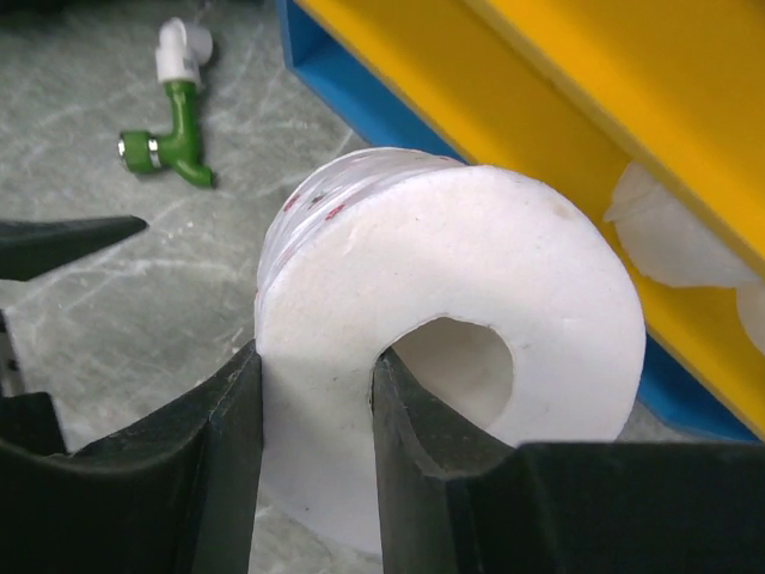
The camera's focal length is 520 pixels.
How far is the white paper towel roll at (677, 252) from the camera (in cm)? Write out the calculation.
True span ≈ 8.8 cm
Edge pixels: (613, 191), (712, 286)
Apparent span = sqrt((712 - 613)^2 + (286 - 191)^2) = 137 px
Depth = focal length * true span / apparent span = 520 * 8.8 / 137 = 33.4 cm
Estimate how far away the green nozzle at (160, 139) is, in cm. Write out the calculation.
True span ≈ 7.2 cm
Edge pixels: (119, 148), (199, 132)
Apparent span = sqrt((199 - 119)^2 + (148 - 132)^2) = 82 px
Depth = focal length * true span / apparent span = 520 * 7.2 / 82 = 45.7 cm
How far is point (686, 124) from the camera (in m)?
0.230
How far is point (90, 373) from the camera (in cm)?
48.2
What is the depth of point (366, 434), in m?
0.139
